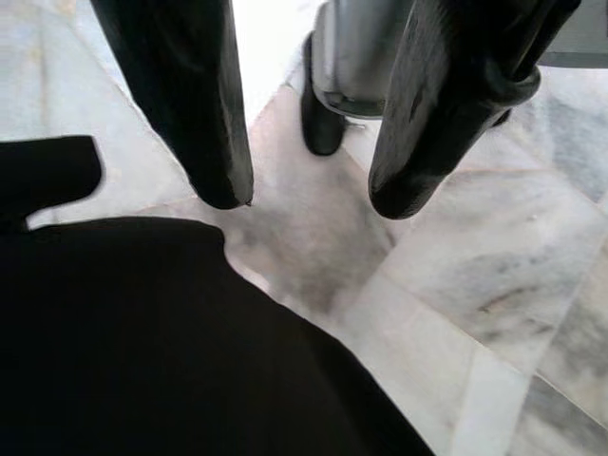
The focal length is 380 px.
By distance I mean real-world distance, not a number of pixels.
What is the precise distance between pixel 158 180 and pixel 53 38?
0.866 ft

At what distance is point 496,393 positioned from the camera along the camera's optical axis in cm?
68.7

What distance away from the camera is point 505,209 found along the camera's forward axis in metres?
0.65

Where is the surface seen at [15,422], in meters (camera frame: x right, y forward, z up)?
(-0.075, 0.099, -0.049)

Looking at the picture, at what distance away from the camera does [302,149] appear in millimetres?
622

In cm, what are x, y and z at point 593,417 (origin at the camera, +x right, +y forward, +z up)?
(53.4, 70.3, -34.1)

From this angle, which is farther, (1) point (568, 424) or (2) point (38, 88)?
(1) point (568, 424)

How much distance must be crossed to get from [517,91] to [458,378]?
28.39 inches

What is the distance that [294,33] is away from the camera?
23.46 inches

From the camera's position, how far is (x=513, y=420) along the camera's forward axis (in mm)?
695

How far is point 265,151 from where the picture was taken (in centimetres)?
61.9

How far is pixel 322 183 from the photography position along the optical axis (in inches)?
24.81

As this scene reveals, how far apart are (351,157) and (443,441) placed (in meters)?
0.54

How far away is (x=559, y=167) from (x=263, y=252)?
518 millimetres

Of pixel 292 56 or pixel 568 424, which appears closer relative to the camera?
pixel 292 56

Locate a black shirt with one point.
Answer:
(142, 351)

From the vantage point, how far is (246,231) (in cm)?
63.1
